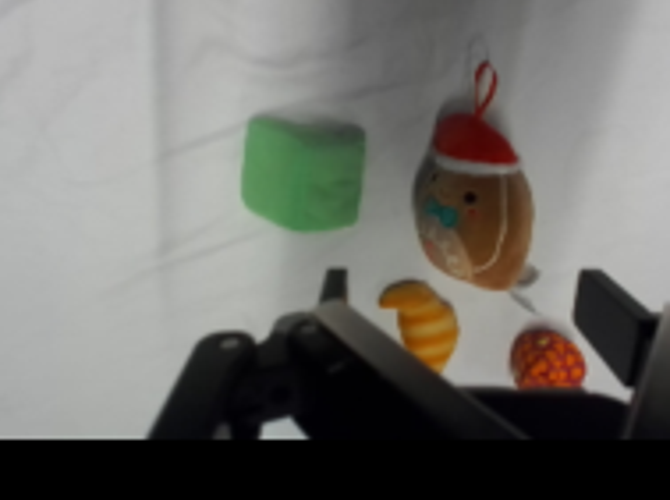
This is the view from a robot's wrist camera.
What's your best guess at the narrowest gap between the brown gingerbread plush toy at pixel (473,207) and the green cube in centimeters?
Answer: 5 centimetres
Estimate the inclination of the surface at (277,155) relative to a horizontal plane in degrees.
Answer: 30 deg
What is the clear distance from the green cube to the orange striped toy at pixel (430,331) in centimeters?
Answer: 8 centimetres
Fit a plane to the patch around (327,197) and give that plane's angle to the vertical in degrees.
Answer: 58 deg
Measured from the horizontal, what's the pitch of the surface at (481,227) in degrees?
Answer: 23 deg
